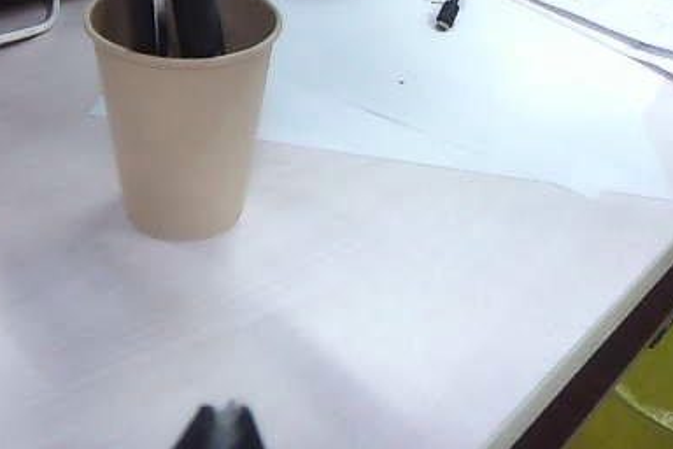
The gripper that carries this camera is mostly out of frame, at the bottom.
Would the cup remain out ahead of the end effector after it moves 300 millimeters forward? True or false?
false
Identify whether the cup is left or right of the gripper in the image.
Pretty sure it's left.
